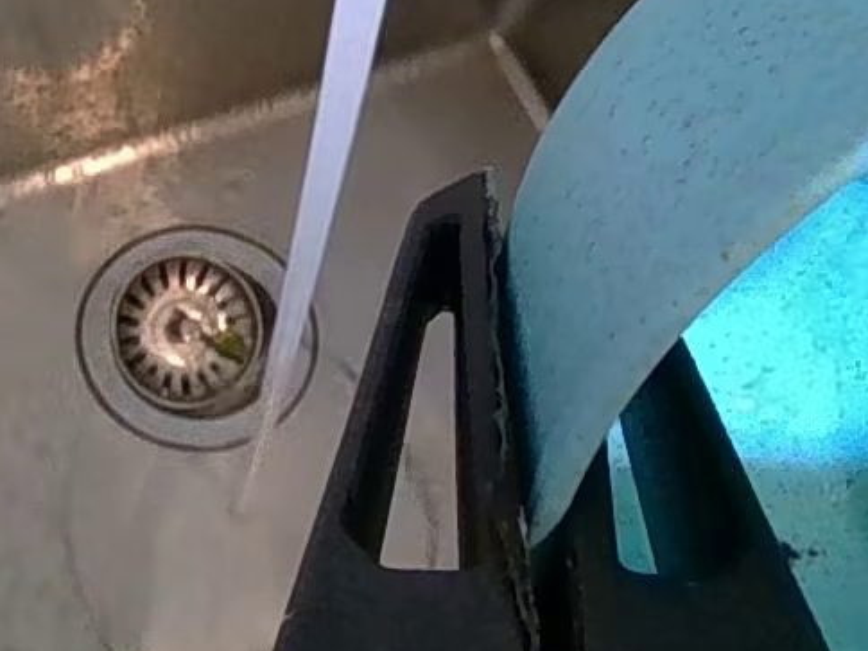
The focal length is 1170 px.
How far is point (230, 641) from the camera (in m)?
0.506
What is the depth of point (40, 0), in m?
0.455
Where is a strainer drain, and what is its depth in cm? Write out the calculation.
Location: (176, 316)
Endpoints: (154, 439), (194, 227)
Apparent size = sqrt((194 - 154)^2 + (439 - 227)^2) = 216 px
Real size ≈ 10.5 cm
Distance from the camera = focal length * real size / apparent size = 1170 * 10.5 / 216 = 56.9 cm
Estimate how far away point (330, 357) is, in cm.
57.1
